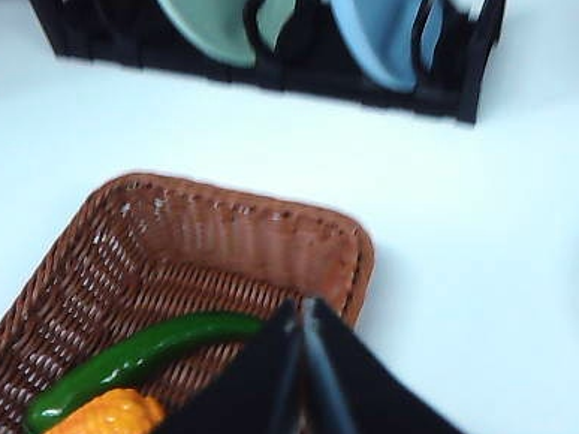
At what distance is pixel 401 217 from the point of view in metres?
0.50

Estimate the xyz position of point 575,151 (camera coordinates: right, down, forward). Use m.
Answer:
(0.222, -0.051, 0.520)

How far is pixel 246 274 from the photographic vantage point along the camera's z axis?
18.49 inches

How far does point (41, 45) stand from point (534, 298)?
0.53 m

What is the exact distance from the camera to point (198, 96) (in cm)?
61.5

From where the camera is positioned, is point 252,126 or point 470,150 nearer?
point 470,150

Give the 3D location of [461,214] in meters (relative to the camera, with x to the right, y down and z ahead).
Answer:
(0.127, -0.002, 0.496)

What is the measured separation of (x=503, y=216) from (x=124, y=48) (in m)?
0.38

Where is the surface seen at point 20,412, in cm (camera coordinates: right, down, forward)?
(-15.6, 11.3, 40.2)

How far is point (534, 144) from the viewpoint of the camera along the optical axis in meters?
0.53

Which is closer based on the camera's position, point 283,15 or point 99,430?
point 99,430

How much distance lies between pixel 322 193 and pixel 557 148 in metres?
0.19

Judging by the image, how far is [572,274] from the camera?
0.45 meters

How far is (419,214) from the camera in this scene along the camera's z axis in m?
0.50

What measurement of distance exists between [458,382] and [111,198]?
0.25 metres

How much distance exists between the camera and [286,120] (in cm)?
58.2

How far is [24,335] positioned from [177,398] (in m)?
0.10

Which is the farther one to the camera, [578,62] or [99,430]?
[578,62]

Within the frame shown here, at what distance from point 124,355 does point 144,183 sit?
117mm

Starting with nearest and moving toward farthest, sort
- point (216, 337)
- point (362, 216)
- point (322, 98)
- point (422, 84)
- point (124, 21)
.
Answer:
point (216, 337) < point (362, 216) < point (422, 84) < point (322, 98) < point (124, 21)

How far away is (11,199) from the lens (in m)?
0.56

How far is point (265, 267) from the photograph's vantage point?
18.07 inches

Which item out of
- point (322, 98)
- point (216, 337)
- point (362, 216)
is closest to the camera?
point (216, 337)
